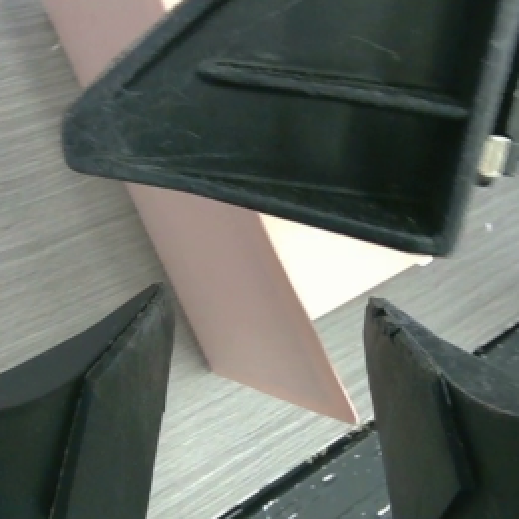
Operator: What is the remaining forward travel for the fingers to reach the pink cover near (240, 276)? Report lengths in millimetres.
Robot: 76mm.
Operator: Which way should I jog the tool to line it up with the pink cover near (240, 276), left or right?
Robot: Left.
